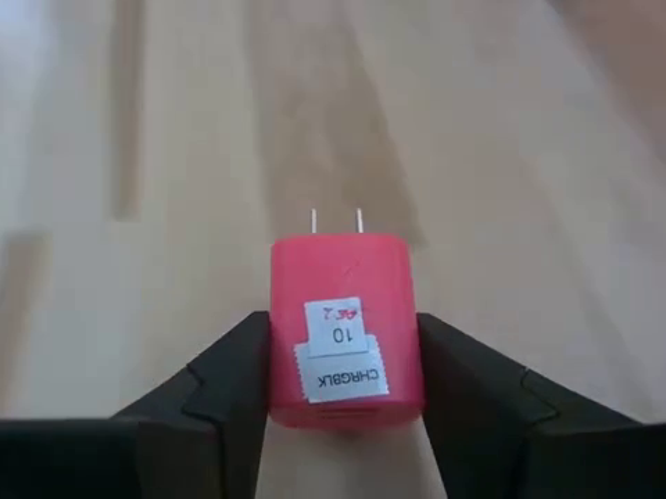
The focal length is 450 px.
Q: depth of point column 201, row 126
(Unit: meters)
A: 0.163
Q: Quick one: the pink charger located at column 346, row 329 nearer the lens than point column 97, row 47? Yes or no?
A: Yes.
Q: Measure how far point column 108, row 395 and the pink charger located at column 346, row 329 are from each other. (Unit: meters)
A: 0.070
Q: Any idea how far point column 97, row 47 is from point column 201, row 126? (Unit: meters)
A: 0.071
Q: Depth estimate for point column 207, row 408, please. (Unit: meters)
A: 0.060
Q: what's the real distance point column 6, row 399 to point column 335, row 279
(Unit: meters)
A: 0.095
